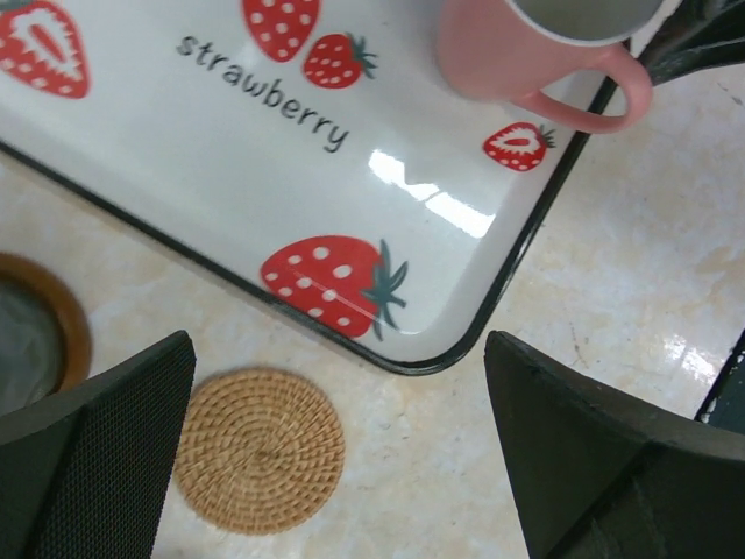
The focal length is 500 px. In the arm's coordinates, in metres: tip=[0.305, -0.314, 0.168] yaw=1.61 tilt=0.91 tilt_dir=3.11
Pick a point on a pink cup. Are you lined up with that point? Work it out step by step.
Pink cup: pixel (513, 43)
Spot straight below the gripper: (318, 324)
Offset right in the picture ≈ 0.082 m
Offset up in the picture ≈ 0.126 m
Picture right, in the arm's axes = (cos(yaw), sin(yaw)) = (cos(1.61), sin(1.61)) = (-0.039, 0.999)
Picture up, in the arm's axes = (-sin(yaw), cos(yaw)) = (-0.999, -0.039)
Move = offset right × picture right + offset up × picture up = 0.082 × (-0.039, 0.999) + 0.126 × (-0.999, -0.039) = (-0.129, 0.077) m
New position = tip + move = (0.305, -0.314) + (-0.129, 0.077) = (0.176, -0.237) m
Distance to move = √((-0.129)² + 0.077²) = 0.150 m
Lined up (within 0.02 m)? 0.150 ≥ 0.02, so no
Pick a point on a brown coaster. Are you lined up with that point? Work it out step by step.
Brown coaster: pixel (2, 267)
Spot straight below the gripper: (318, 324)
Offset right in the picture ≈ -0.170 m
Offset up in the picture ≈ 0.032 m
Picture right, in the arm's axes = (cos(yaw), sin(yaw)) = (cos(1.61), sin(1.61)) = (-0.039, 0.999)
Picture up, in the arm's axes = (-sin(yaw), cos(yaw)) = (-0.999, -0.039)
Move = offset right × picture right + offset up × picture up = -0.170 × (-0.039, 0.999) + 0.032 × (-0.999, -0.039) = (-0.025, -0.171) m
New position = tip + move = (0.305, -0.314) + (-0.025, -0.171) = (0.280, -0.485) m
Distance to move = √((-0.025)² + (-0.171)²) = 0.173 m
Lined up (within 0.02 m)? 0.173 ≥ 0.02, so no
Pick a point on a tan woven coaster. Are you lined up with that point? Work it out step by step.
Tan woven coaster: pixel (260, 454)
Spot straight below the gripper: (318, 324)
Offset right in the picture ≈ -0.033 m
Offset up in the picture ≈ -0.076 m
Picture right, in the arm's axes = (cos(yaw), sin(yaw)) = (cos(1.61), sin(1.61)) = (-0.039, 0.999)
Picture up, in the arm's axes = (-sin(yaw), cos(yaw)) = (-0.999, -0.039)
Move = offset right × picture right + offset up × picture up = -0.033 × (-0.039, 0.999) + (-0.076) × (-0.999, -0.039) = (0.077, -0.030) m
New position = tip + move = (0.305, -0.314) + (0.077, -0.030) = (0.382, -0.344) m
Distance to move = √(0.077² + (-0.030)²) = 0.083 m
Lined up (within 0.02 m)? 0.083 ≥ 0.02, so no
